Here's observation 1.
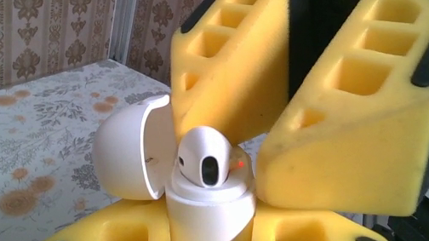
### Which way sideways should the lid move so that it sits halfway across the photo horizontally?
right

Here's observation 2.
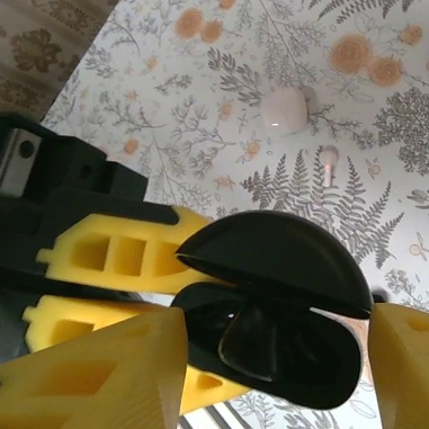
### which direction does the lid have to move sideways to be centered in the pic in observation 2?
left

